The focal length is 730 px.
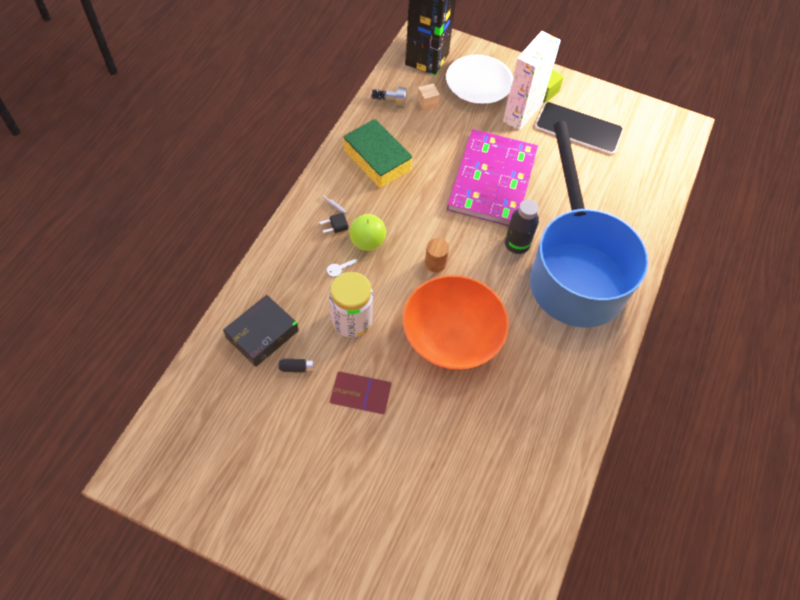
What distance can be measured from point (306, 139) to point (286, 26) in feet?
1.786

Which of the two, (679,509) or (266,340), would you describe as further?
(679,509)

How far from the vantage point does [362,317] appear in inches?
43.43

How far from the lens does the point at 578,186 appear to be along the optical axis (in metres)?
1.197

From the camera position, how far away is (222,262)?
212.7cm

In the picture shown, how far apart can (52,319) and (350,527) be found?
136.7cm

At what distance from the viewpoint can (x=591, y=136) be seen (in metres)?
1.377

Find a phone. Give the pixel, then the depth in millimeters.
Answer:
(581, 128), 1386 millimeters

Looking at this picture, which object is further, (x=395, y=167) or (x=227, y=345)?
(x=395, y=167)

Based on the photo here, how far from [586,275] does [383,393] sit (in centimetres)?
40.3

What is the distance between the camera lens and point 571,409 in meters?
1.110

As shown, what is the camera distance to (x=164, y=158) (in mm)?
2310

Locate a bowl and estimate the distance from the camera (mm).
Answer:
[455,322], 1172 mm

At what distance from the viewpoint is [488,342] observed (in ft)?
3.750

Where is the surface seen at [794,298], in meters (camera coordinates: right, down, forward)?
(1.162, -0.004, 2.146)

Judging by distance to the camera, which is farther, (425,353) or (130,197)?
(130,197)

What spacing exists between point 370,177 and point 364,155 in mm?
42

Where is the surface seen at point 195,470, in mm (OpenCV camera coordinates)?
(-292, 244, 1041)

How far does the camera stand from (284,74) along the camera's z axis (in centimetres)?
251.4
